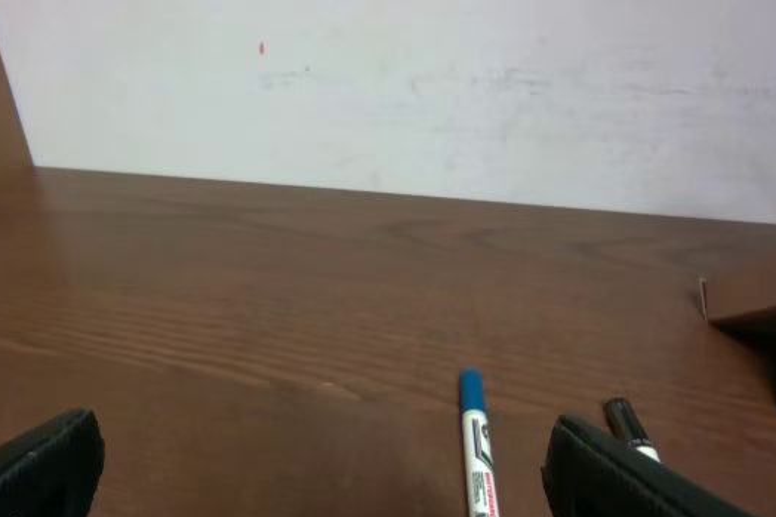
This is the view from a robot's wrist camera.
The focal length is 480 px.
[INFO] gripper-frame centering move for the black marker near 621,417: 189 mm to the right and 143 mm down
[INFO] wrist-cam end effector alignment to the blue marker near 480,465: 88 mm to the right and 141 mm down
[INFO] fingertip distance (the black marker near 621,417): 284 mm
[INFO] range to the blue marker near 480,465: 262 mm
